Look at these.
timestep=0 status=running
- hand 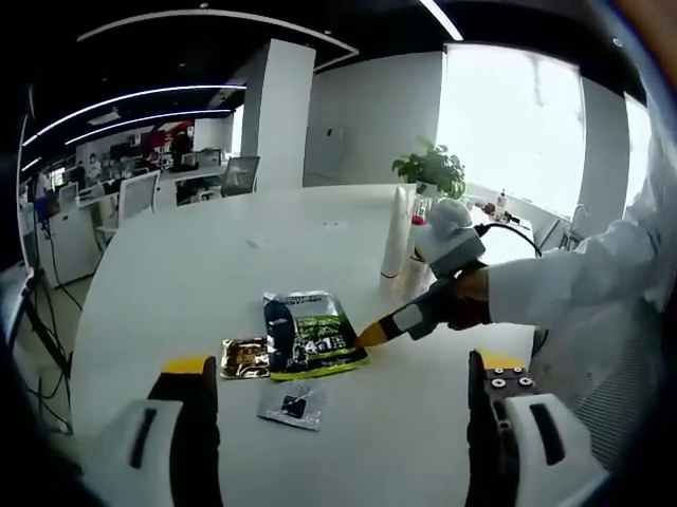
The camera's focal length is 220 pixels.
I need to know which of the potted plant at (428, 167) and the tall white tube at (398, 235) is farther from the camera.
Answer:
I think the potted plant.
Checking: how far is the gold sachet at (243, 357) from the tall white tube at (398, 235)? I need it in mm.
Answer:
Roughly 276 millimetres in a straight line.
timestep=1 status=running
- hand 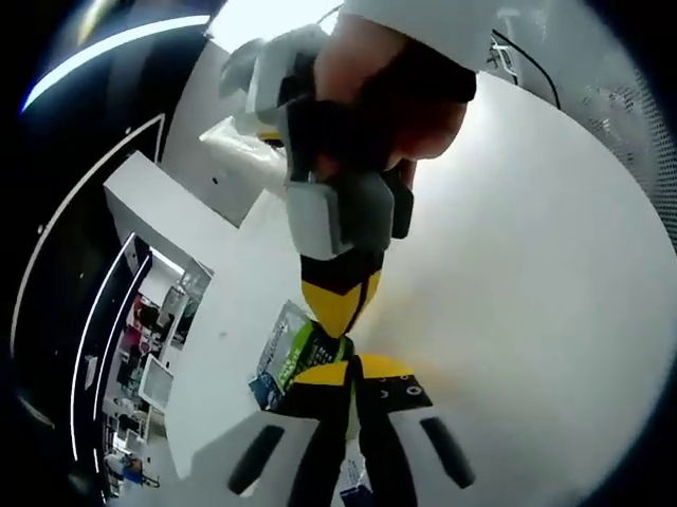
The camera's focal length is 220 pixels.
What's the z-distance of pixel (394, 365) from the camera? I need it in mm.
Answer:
Somewhere near 93 millimetres.
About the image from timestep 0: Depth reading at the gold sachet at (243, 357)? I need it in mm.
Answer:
Approximately 229 millimetres.
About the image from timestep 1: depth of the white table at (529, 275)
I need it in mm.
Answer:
The camera is 90 millimetres from the white table at (529, 275).
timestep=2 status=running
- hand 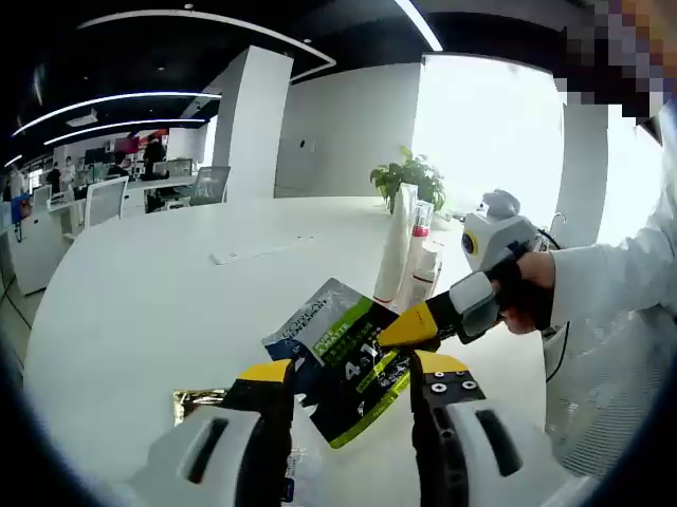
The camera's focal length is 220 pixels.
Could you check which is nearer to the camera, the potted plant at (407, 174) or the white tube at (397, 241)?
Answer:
The white tube sits closer.
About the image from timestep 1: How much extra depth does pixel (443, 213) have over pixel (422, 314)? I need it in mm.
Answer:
Estimated 32 millimetres.
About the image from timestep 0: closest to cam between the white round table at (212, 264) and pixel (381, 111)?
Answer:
Going with the white round table at (212, 264).
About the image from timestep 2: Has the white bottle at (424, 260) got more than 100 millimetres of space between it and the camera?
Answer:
yes
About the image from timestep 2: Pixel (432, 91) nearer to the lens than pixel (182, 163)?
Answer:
yes
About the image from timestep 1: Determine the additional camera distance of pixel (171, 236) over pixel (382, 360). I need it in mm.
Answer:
by 1997 millimetres
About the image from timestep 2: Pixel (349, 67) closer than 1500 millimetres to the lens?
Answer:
no
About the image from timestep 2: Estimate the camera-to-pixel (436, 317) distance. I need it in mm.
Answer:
The depth is 151 millimetres.
